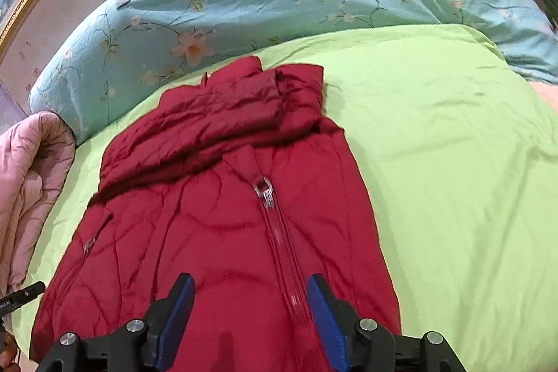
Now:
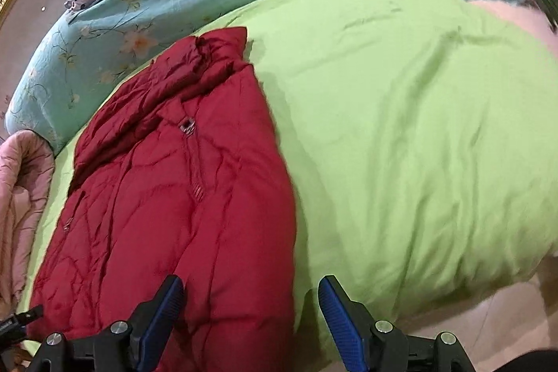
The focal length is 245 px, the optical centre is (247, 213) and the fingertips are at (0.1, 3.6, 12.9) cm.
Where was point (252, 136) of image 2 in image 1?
[366, 254]
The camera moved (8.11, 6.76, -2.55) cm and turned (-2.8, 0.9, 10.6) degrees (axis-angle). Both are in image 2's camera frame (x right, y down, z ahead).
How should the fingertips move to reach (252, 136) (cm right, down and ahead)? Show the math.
In image 1: (366, 254)
Lens distortion: too large to triangulate
Estimated depth ≈ 18.4 cm
Right of the camera ≈ 0.4 cm
Down from the camera ≈ -6.0 cm
From the fingertips = (right, down, depth) − fingertips = (0.4, -6.0, 18.4) − (0.1, 3.6, 12.9) = (0.3, -9.6, 5.5) cm
If I closed now, would that point be between the fingertips? no
